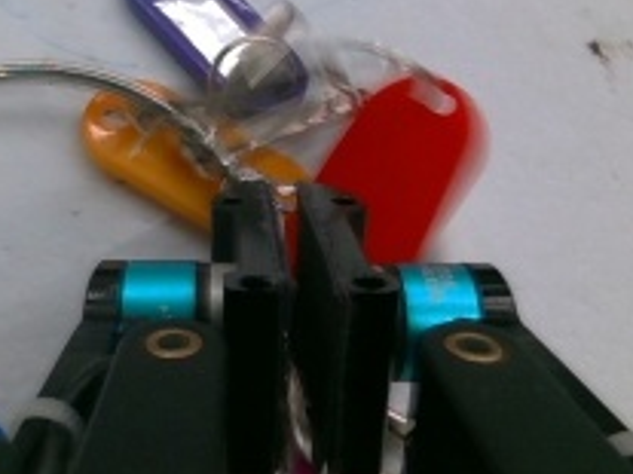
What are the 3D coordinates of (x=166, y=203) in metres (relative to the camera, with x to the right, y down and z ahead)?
(-0.028, -0.006, 0.119)

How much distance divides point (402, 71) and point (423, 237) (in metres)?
0.052

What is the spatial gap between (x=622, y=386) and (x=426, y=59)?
76mm

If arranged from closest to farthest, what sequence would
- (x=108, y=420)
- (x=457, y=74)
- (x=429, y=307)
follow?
(x=108, y=420) → (x=429, y=307) → (x=457, y=74)

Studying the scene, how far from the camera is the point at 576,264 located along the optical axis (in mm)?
142

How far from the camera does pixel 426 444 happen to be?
0.074 m

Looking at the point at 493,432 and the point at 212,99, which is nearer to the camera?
the point at 493,432

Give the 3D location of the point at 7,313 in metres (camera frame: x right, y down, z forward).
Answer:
(-0.052, 0.013, 0.105)

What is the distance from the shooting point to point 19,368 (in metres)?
0.103

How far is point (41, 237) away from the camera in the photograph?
11.2 cm

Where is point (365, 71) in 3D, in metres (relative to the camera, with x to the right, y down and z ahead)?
(0.010, -0.036, 0.145)

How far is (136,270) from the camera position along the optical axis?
0.086 m

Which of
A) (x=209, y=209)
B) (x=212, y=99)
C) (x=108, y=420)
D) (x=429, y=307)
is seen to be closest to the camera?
(x=108, y=420)

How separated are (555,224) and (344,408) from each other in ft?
0.258

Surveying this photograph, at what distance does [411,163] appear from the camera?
0.109m

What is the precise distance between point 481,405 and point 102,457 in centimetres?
3.5

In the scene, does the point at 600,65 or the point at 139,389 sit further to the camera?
the point at 600,65

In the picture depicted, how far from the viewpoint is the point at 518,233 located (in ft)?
0.460

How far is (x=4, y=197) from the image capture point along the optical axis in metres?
0.112

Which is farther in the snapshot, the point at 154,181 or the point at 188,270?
the point at 154,181

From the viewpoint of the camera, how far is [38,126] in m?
0.118

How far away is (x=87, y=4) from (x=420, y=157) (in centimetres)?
7.6
